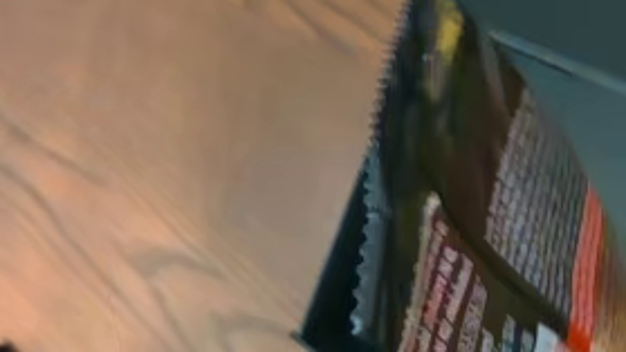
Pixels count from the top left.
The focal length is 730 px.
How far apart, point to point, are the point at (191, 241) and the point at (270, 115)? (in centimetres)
Approximately 12.0 centimetres.

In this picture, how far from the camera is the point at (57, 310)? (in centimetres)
Approximately 66.0 centimetres.

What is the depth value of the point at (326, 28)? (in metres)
Approximately 0.462 metres.

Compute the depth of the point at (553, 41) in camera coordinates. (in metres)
Approximately 0.292 metres.

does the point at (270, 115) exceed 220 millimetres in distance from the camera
Yes.

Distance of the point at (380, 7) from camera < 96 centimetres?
Yes.

